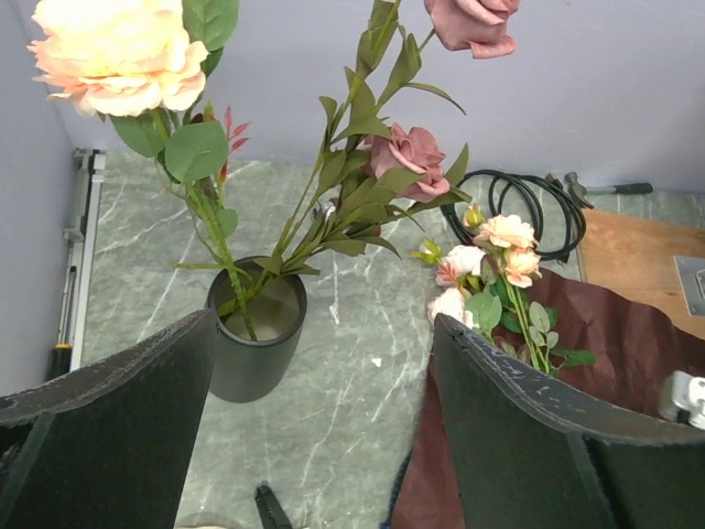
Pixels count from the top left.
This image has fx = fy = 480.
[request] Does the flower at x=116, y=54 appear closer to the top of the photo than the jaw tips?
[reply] Yes.
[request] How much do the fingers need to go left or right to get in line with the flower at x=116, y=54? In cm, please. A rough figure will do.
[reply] left: 9
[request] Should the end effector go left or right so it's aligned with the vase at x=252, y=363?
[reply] left
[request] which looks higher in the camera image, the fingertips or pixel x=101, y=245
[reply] Pixel x=101, y=245.
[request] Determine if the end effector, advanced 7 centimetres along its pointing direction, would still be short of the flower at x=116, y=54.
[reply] Yes.
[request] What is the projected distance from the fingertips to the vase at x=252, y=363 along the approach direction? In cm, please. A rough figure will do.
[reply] 9
